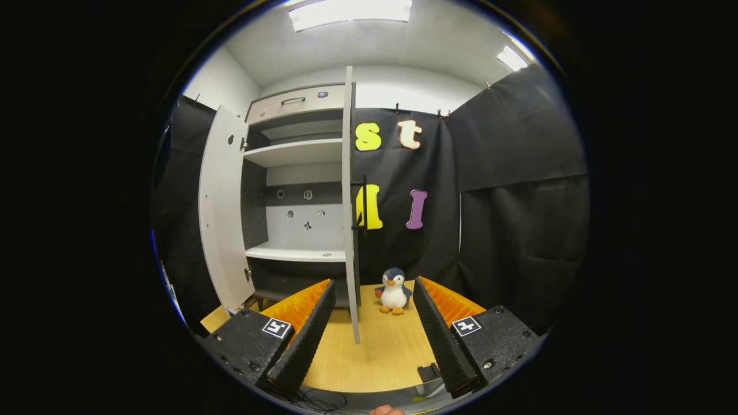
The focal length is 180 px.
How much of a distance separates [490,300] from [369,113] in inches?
68.62

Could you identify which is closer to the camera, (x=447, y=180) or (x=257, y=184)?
(x=257, y=184)

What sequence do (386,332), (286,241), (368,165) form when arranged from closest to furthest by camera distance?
(386,332) → (286,241) → (368,165)

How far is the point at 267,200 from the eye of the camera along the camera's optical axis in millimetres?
757

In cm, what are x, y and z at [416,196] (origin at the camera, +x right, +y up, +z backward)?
(31.9, 19.2, -114.7)

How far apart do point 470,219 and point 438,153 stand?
609mm

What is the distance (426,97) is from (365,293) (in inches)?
71.71

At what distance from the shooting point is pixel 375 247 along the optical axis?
1138 millimetres

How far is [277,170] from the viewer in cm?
74.0

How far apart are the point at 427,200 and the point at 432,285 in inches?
43.97

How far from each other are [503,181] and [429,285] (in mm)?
1023

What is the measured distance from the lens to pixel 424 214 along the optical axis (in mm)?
1171

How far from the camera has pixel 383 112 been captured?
1062 mm

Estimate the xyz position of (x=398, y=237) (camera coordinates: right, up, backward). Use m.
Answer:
(0.191, -0.120, -1.158)

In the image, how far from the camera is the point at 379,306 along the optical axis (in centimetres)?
70.0

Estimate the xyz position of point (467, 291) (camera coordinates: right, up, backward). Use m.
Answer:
(0.765, -0.618, -1.080)

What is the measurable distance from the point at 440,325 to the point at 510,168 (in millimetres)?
1059

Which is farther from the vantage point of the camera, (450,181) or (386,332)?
(450,181)

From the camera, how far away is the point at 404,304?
665 millimetres

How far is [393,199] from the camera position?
44.37 inches

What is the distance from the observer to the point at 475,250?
41.10 inches

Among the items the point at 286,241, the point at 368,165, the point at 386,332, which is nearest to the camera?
the point at 386,332
